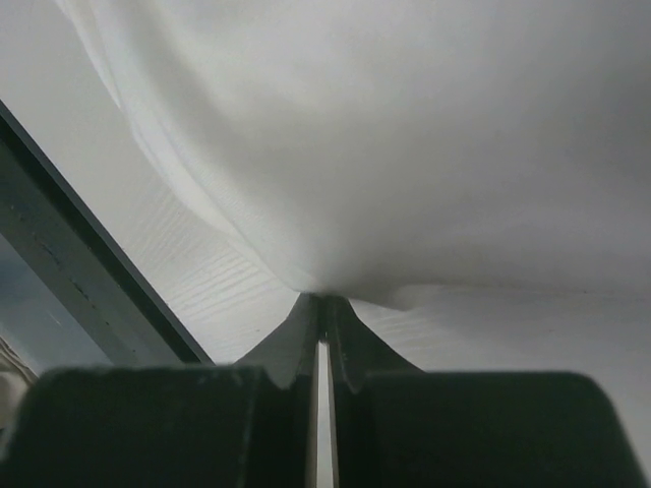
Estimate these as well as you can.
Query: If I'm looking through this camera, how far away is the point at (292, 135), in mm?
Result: 146
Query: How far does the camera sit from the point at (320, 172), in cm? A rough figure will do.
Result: 15
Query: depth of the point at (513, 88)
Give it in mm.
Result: 104
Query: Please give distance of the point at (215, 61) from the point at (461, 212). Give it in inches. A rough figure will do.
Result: 4
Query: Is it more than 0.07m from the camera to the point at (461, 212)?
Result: Yes.
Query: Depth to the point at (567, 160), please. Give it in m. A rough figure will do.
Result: 0.10
